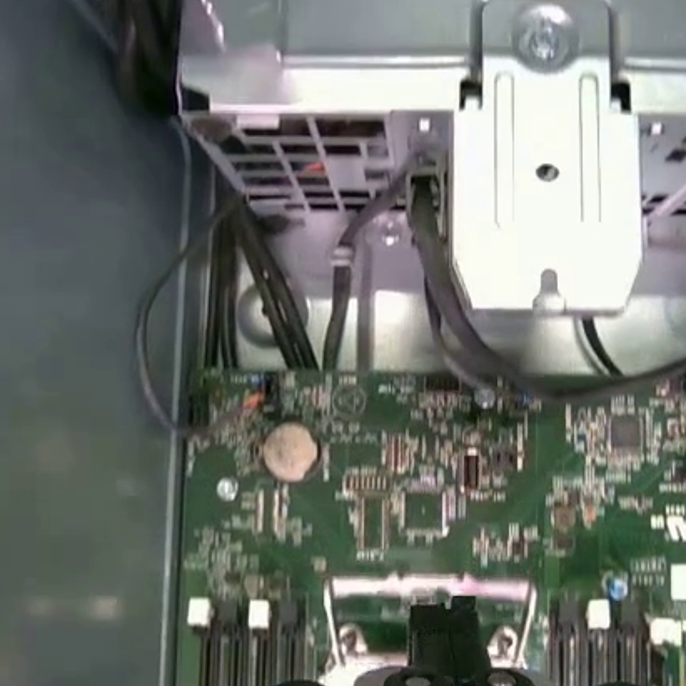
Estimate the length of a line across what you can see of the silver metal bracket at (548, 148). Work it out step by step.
Actual size ≈ 4.7 cm
Edge pixels: (454, 148), (638, 148)
Size in pixels = 638 - 454 = 184 px
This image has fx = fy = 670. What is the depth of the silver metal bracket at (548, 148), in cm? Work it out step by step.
Distance from the camera = focal length × actual size / size in pixels = 670 × 4.7 / 184 = 17.1 cm
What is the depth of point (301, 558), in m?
0.241
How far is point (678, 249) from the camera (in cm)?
26.4
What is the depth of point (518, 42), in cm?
17.3
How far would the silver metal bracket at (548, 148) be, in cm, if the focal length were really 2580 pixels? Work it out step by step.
Distance from the camera = focal length × actual size / size in pixels = 2580 × 4.7 / 184 = 65.9 cm
